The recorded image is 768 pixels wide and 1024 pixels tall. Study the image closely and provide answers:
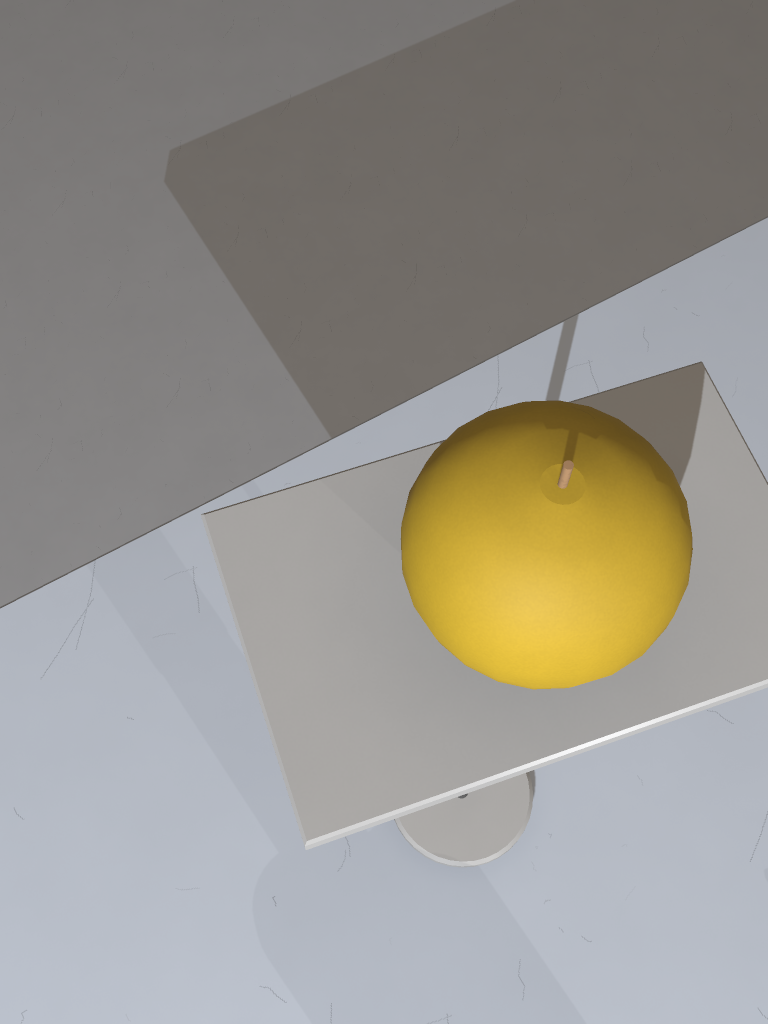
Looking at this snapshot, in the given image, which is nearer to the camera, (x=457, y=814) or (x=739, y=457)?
(x=739, y=457)

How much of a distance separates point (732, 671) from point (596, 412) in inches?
3.64

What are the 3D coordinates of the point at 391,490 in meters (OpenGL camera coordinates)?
(0.002, 0.007, -0.378)

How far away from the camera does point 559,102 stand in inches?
70.80

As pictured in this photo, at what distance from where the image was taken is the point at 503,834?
2.025 feet

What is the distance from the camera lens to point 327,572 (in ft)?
1.200

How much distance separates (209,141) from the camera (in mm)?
1762

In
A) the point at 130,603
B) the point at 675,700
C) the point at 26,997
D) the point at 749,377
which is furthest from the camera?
the point at 749,377

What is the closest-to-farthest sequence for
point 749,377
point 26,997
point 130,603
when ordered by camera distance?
point 26,997 < point 130,603 < point 749,377

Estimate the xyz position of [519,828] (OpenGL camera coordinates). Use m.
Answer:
(0.070, -0.162, -0.618)

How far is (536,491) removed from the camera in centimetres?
29.7

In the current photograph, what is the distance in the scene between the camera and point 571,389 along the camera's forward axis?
741mm

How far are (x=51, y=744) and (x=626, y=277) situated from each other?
122.4 cm

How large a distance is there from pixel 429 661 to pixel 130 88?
1.650 m

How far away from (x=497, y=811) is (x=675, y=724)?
0.362 feet

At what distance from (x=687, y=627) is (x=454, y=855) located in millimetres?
295

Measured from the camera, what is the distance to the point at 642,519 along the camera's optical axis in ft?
0.980

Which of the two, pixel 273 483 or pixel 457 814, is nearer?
pixel 457 814

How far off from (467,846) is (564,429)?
36.2 centimetres

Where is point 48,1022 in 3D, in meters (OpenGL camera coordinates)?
(-0.163, -0.248, -0.585)

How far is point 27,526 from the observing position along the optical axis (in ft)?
4.900

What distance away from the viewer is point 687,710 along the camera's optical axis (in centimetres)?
34.9
